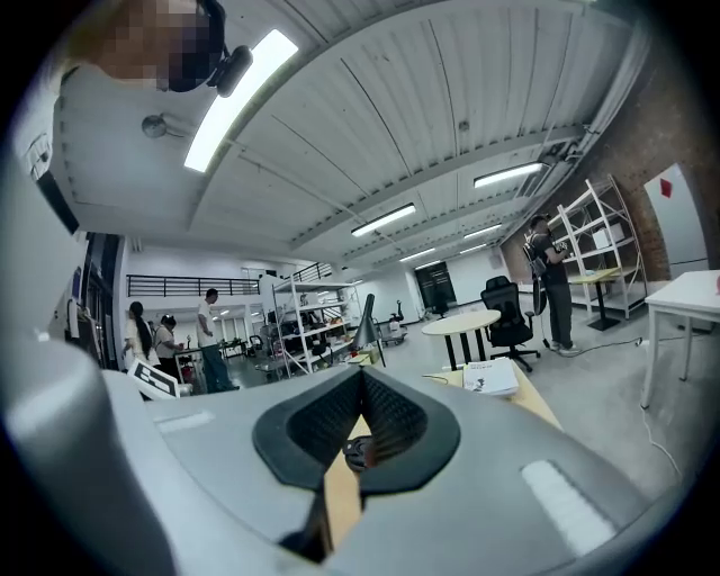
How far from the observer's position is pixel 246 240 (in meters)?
2.455

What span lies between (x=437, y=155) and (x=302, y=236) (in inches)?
98.98

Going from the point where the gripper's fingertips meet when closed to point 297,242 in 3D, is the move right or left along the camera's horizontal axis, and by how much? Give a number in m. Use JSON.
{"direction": "left", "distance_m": 1.251}

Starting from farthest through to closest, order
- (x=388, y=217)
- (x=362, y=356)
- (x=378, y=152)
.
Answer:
(x=362, y=356), (x=388, y=217), (x=378, y=152)

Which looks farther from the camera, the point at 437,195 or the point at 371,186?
the point at 437,195

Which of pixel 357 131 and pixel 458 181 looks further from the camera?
pixel 458 181

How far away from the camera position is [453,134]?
1.402 meters

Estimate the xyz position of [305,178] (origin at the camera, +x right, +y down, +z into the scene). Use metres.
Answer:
(-0.682, -1.213, 1.723)

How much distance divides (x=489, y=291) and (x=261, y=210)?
10.448 feet

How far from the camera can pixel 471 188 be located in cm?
252.6

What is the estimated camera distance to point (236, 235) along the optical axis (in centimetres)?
231.0

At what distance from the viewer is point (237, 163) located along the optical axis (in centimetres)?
120.4

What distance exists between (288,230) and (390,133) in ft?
7.071

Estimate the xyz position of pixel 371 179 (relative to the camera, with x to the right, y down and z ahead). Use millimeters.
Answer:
(96, -1354, 2013)

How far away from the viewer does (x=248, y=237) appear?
2.474m

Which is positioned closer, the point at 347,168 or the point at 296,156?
the point at 296,156

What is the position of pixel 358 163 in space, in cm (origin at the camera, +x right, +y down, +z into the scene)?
(-7.0, -136.0, 169.8)

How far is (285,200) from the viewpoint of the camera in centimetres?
198.7

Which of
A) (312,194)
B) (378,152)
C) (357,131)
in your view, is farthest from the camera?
(312,194)

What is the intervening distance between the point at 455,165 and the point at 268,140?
2126 mm

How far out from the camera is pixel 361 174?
6.214 ft

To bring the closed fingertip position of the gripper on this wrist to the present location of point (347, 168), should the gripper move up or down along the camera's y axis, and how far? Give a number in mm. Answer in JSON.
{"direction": "up", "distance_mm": 1379}

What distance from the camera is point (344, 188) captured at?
2.084 m

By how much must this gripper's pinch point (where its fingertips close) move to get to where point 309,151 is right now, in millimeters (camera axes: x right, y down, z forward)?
(-529, -1350, 1273)

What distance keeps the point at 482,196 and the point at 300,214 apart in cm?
345.5

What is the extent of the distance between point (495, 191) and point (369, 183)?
267.5 centimetres

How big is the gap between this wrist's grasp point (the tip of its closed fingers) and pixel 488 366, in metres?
0.753
